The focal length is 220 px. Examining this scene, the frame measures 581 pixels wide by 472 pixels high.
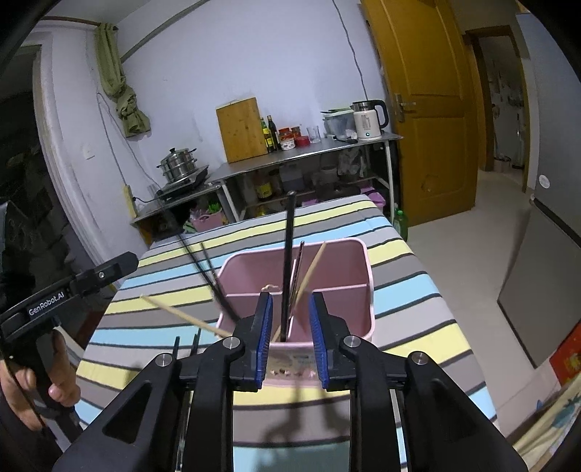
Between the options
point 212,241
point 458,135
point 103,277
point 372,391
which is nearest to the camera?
point 372,391

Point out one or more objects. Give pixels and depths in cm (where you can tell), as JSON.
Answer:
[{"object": "pink caddy", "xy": [328, 268], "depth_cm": 23.1}, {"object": "black chopstick", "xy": [288, 254]}]

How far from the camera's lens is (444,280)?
1.070 metres

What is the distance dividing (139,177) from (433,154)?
2201 millimetres

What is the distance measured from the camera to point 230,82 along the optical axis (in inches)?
50.19

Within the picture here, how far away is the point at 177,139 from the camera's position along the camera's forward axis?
147.3 centimetres

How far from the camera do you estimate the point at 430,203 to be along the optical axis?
144.7cm

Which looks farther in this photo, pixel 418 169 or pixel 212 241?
pixel 418 169

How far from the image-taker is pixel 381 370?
0.061 metres

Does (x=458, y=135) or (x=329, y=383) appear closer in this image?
(x=329, y=383)

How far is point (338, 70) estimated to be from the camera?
1240 millimetres

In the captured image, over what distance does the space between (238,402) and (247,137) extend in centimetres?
157.7

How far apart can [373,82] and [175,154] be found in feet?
5.023

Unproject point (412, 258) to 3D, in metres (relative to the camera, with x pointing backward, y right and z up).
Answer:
(-0.349, 0.216, -0.025)

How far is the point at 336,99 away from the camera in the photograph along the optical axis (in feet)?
4.483

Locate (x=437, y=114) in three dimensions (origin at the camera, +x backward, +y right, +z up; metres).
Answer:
(-1.086, 1.009, 0.882)

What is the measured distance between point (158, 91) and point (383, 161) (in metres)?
1.793

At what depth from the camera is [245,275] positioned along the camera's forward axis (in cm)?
25.4
